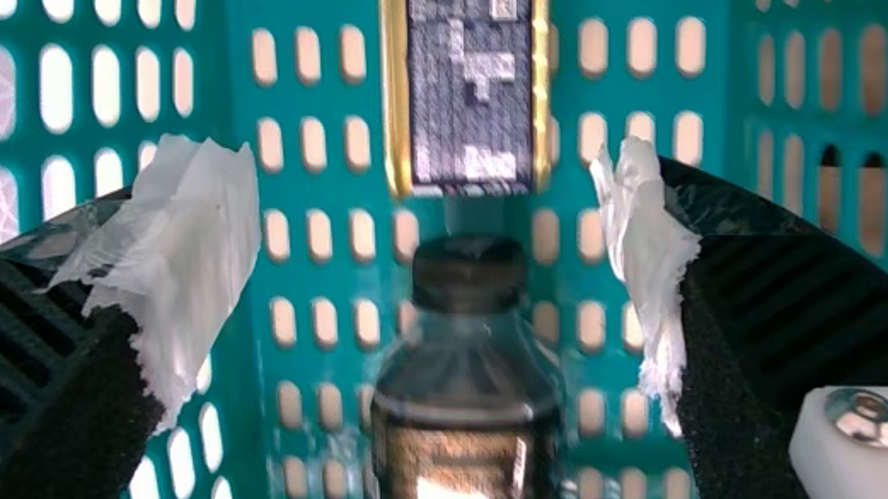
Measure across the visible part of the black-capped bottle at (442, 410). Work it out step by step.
Real size ≈ 6.0 cm
Opposite edges: (370, 409), (559, 412)
Size in the image = √((559 - 370)² + (412 - 409)²) = 189 px
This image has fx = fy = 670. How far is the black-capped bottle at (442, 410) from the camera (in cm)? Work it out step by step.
Distance from the camera = focal length × real size / size in the image = 670 × 6.0 / 189 = 21.3 cm
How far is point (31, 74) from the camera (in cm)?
16.8
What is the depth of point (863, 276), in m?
0.09
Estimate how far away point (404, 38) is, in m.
0.20
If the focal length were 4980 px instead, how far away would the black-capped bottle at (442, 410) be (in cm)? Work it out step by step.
Distance from the camera = focal length × real size / size in the image = 4980 × 6.0 / 189 = 158.1 cm
